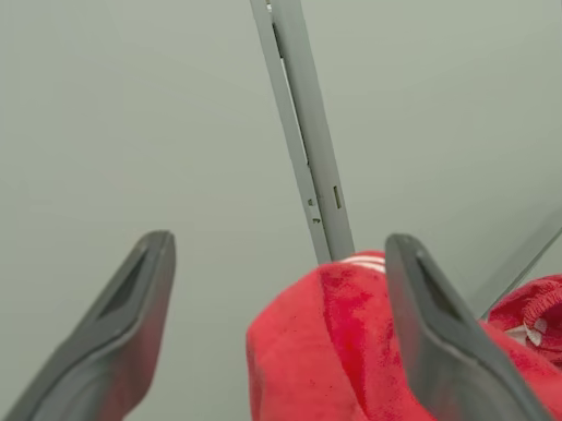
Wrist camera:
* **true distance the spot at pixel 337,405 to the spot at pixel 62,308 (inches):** 17
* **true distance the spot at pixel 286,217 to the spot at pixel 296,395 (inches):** 23
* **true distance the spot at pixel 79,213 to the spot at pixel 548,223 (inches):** 48
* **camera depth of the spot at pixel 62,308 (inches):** 20
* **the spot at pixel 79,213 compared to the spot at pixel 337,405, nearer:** spot at pixel 337,405
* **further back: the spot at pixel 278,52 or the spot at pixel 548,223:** spot at pixel 548,223
